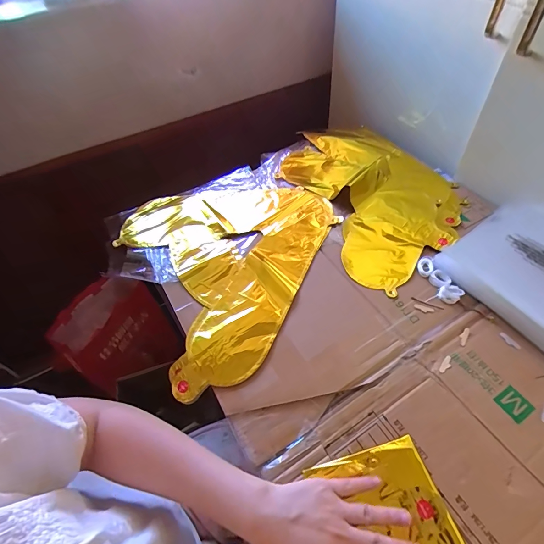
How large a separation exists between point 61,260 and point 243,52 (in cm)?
89.3

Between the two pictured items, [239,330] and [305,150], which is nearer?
[239,330]

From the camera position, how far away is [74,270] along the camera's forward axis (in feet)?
3.696

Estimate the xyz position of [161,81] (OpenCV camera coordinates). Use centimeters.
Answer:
(-29.7, -51.2, 91.1)

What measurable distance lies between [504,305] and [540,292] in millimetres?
52

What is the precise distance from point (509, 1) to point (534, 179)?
26.9 cm

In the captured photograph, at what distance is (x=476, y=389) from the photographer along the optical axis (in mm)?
411

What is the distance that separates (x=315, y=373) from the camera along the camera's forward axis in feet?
1.442

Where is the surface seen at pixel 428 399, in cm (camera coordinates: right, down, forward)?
(18.8, 15.3, 40.7)

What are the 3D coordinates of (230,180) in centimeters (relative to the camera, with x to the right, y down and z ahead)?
(-8.6, -19.0, 70.2)

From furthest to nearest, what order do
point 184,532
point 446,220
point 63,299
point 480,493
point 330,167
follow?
1. point 63,299
2. point 330,167
3. point 446,220
4. point 184,532
5. point 480,493

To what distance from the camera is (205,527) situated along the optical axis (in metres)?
0.476

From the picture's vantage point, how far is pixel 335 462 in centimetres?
37.5

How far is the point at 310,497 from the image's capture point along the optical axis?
0.336m

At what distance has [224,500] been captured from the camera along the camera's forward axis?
0.325 m

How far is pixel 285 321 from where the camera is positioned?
48.4cm

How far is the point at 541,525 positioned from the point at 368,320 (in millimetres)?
264

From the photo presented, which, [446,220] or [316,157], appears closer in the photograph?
[446,220]

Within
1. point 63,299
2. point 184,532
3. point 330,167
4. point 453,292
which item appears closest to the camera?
point 184,532

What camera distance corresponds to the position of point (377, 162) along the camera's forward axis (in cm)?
64.7

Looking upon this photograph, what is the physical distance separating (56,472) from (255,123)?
1045mm

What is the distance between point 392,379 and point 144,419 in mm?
297

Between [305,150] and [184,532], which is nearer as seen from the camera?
[184,532]
